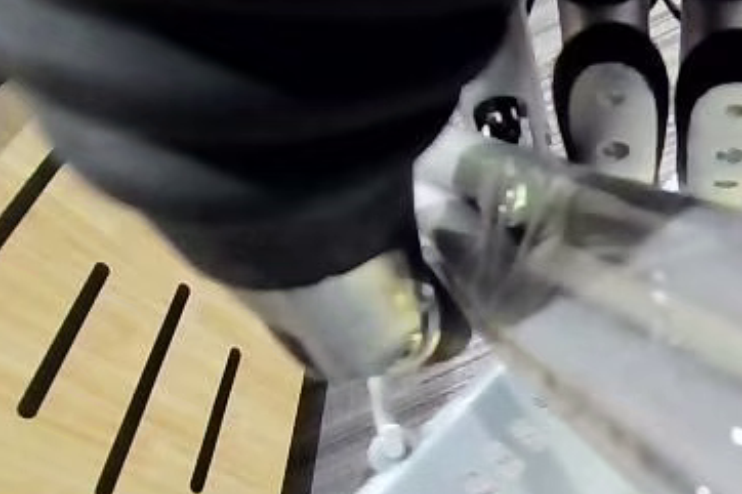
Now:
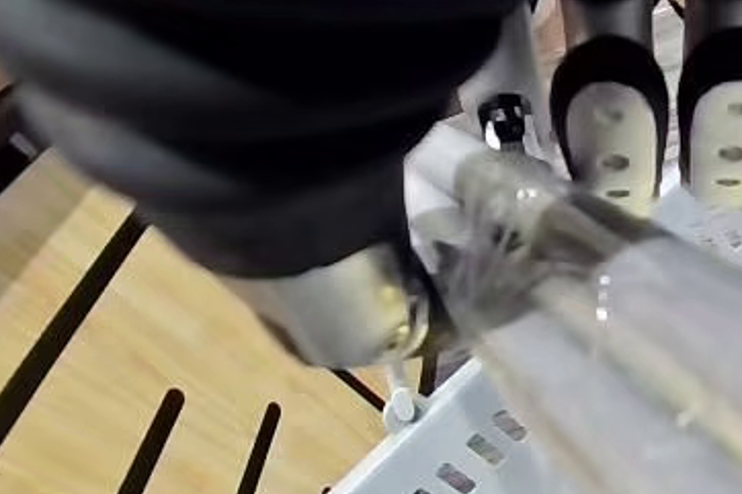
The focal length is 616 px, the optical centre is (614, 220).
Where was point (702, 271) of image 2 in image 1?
moved
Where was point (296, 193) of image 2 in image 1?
on the gripper
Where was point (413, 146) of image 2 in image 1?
on the gripper
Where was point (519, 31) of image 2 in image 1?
on the gripper
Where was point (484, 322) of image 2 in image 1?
on the gripper
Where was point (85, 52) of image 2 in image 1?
on the gripper
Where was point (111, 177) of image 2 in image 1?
on the gripper
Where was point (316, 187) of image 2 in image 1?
on the gripper
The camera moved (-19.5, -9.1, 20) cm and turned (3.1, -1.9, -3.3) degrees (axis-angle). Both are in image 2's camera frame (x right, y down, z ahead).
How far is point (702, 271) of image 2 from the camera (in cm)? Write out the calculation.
Match in image 1: it moved, so can't triangulate
Depth by eye ~ 8.2 cm
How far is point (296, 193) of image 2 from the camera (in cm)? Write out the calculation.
Match in image 1: it moves with the camera, so can't triangulate
Depth by eye ~ 6.5 cm
